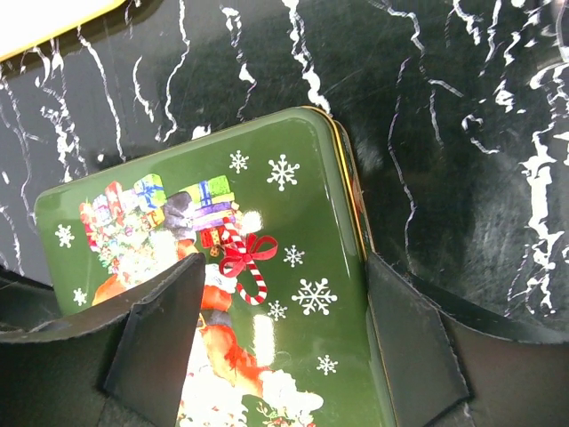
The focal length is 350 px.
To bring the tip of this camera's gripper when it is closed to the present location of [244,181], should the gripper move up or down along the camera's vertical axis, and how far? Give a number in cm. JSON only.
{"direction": "up", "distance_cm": 3.4}

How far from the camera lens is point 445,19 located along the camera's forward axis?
16.6 cm

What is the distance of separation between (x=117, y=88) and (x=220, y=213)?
5.78 inches

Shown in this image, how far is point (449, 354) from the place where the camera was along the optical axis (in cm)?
7.4

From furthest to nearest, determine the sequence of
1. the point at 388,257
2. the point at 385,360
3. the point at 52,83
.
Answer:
the point at 52,83 → the point at 388,257 → the point at 385,360

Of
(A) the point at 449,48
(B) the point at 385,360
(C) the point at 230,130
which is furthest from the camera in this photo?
(A) the point at 449,48

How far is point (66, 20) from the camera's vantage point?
0.725 feet

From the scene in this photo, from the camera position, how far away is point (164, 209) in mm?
155

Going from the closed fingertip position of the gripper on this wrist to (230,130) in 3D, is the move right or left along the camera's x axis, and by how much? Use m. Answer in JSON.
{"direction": "left", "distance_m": 0.022}

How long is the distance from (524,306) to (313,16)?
187 mm

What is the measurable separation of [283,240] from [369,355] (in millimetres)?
57

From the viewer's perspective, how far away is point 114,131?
23.7cm

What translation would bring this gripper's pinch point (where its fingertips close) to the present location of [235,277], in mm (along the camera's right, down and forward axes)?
(-21, 7, 2)

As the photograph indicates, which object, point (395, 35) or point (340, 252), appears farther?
point (395, 35)

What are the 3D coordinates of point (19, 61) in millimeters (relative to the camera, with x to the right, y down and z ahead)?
(-198, -114, 253)

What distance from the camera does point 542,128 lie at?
161 millimetres

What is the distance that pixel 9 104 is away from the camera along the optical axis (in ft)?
0.866

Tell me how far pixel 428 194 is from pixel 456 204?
0.049 feet

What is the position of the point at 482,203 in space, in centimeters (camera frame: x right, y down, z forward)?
(9.8, -0.7, 17.4)

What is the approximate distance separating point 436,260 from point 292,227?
9.3 cm

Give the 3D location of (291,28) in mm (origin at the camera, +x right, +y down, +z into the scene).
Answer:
(2, -103, 189)

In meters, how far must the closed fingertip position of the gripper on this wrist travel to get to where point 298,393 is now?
0.058

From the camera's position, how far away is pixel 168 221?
15.5 centimetres

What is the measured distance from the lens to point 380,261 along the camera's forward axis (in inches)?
5.25

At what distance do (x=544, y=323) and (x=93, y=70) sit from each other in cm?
31.0

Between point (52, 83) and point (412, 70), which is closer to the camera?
point (412, 70)

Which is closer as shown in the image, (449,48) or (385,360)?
(385,360)
